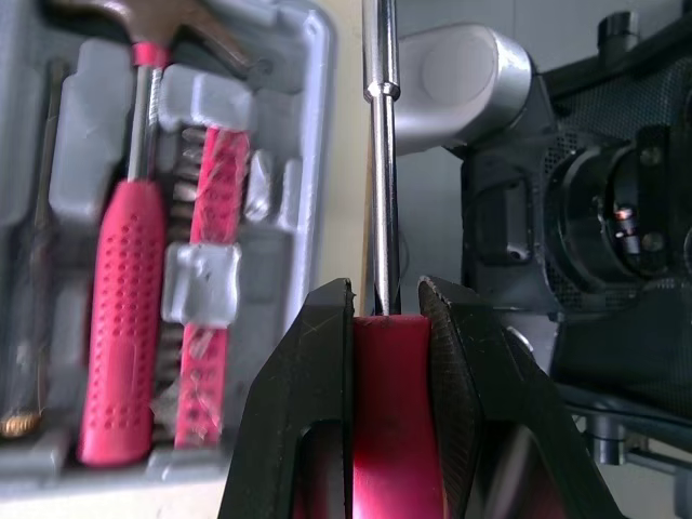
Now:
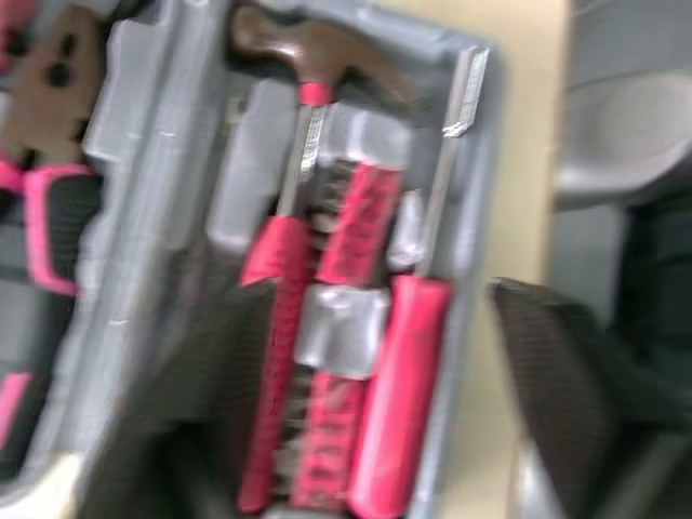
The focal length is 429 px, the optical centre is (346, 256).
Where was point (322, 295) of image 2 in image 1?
[184, 255]
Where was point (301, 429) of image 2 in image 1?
[173, 379]
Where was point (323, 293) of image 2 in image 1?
[184, 253]
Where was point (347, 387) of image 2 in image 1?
[212, 335]
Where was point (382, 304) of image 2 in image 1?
[238, 256]
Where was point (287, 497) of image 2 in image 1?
[167, 440]
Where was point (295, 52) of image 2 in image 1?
[122, 8]
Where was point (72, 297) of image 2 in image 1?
out of view
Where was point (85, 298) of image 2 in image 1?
out of view
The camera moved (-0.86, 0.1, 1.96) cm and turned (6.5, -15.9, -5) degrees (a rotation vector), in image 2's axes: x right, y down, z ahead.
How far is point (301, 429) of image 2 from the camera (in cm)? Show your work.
Same point in image 1: (173, 379)
Lens distortion: small
With the camera's turn undone = (173, 379) rotated by (-6.5, 15.9, 5) degrees = (285, 413)
Disparity in x = 285 − 301 = -16 px
Pixels from centre = 285 − 346 = -61 px
Depth = (focal length × move right − pixels from centre × move ahead) / disparity = (429 × (-0.86) − (-61) × 1.96) / (-16) = (-368.94 − (-119.56)) / (-16) = -249.38 / (-16) = 15.6 cm
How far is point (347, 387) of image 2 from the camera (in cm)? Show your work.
Same point in image 1: (212, 335)
Lens distortion: small
With the camera's turn undone = (212, 335) rotated by (-6.5, 15.9, 5) degrees = (325, 375)
Disparity in x = 325 − 347 = -22 px
Pixels from centre = 325 − 346 = -21 px
Depth = (focal length × move right − pixels from centre × move ahead) / disparity = (429 × (-0.86) − (-21) × 1.96) / (-22) = (-368.94 − (-41.16)) / (-22) = -327.78 / (-22) = 14.9 cm
